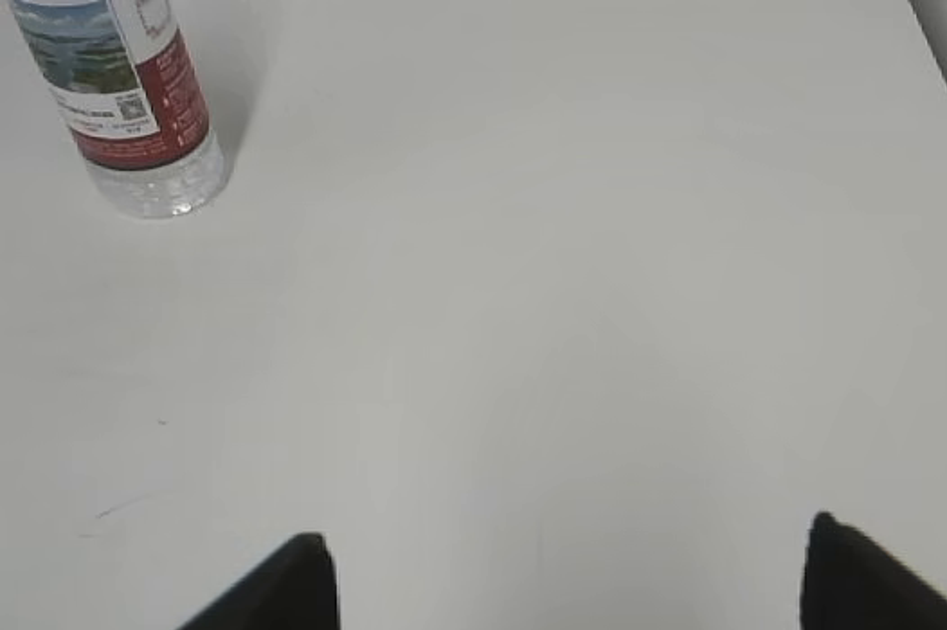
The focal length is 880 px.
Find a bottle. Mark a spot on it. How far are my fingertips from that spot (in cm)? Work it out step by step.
Where the fingertips would meet: at (571, 585), depth ≈ 12.1 cm
Bottle: at (114, 62), depth ≈ 38.1 cm
Ahead = object depth − fingertip depth = 38.1 − 12.1 = 26.0 cm
Right of the fingertips ≈ -19.8 cm
Down from the fingertips ≈ -17.0 cm
Straight-line distance = √(ahead² + right² + down²) = √(26.0² + (-19.8)² + (-17.0)²) = 36.8 cm
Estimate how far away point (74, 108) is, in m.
0.397
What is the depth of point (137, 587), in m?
0.336
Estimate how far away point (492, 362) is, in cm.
40.6
